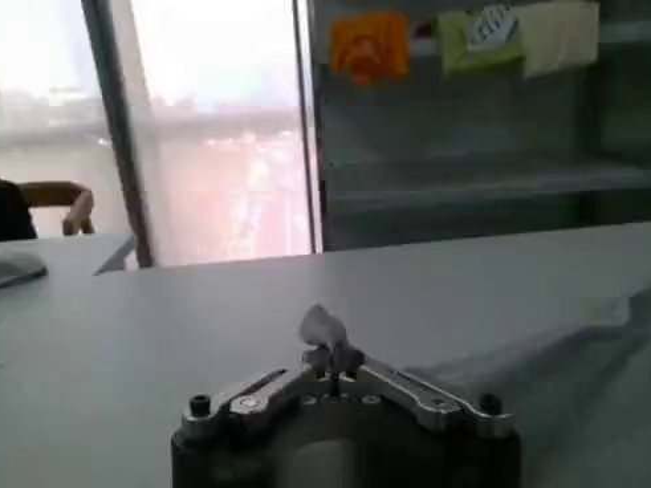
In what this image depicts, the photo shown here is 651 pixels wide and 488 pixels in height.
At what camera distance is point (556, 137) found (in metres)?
1.518

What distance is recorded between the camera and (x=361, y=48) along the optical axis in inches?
39.48

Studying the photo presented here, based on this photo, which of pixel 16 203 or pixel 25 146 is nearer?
pixel 16 203

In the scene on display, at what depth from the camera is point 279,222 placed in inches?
68.78

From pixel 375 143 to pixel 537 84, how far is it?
55.4 centimetres

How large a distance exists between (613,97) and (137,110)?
158.7 centimetres

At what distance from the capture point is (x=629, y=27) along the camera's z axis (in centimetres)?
108.6

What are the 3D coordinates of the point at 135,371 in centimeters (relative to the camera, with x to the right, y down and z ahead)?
(-16.7, 11.2, 37.4)

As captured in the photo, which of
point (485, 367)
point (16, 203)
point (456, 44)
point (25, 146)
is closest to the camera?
point (485, 367)

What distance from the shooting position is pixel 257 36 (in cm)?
151.6

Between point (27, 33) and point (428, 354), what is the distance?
1.789 m

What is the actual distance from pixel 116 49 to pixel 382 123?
0.973m

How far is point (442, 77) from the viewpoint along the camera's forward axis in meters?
1.417

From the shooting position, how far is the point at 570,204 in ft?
5.104

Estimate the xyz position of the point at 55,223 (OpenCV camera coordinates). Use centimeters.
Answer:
(-105.4, -8.0, 164.8)

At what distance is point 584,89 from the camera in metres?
1.460

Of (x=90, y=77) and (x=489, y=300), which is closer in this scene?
(x=489, y=300)

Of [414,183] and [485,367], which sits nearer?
[485,367]

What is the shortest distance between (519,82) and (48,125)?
65.88 inches

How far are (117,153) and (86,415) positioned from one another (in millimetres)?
1500

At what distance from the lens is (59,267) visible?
2.062ft

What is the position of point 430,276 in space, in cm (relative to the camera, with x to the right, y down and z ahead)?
(12.3, 3.8, 52.1)

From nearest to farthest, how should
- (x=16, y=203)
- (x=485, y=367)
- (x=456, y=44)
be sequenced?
(x=485, y=367) → (x=456, y=44) → (x=16, y=203)
